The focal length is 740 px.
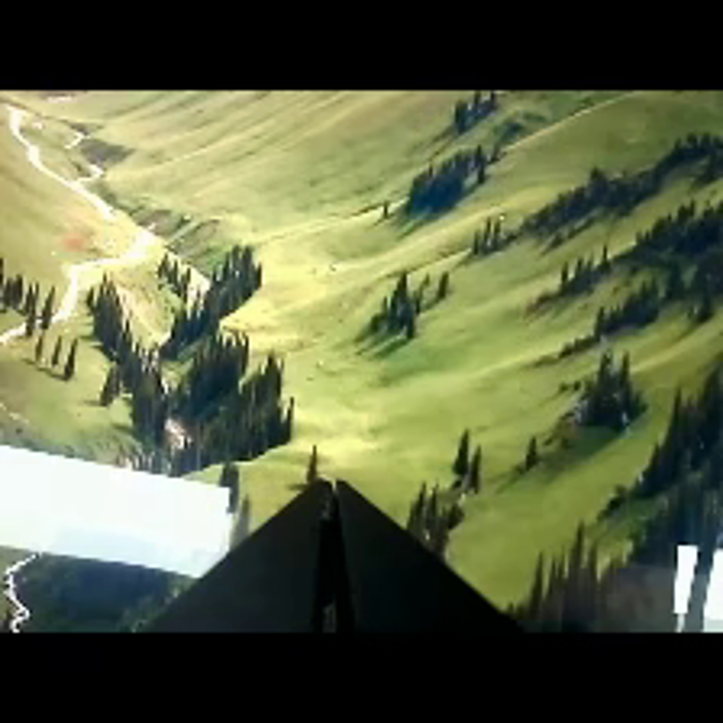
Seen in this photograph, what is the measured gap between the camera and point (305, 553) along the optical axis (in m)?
0.125

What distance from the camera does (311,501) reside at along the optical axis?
14.9 cm

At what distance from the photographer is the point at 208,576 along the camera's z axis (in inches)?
4.51

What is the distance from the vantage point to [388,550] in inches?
4.93

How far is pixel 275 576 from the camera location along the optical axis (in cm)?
11.5

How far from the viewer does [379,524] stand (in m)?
0.137

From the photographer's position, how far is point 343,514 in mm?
143

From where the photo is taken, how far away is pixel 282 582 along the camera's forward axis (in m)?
0.113
